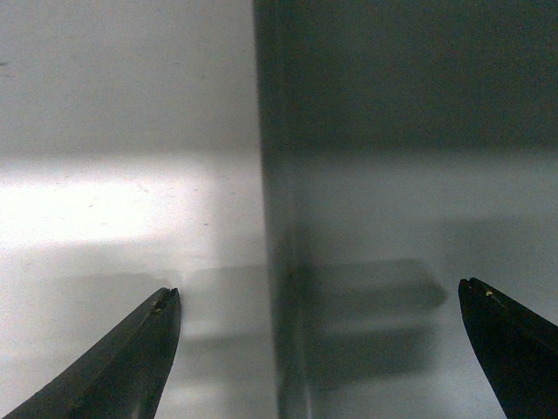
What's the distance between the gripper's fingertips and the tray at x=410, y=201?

Something like 42 mm.

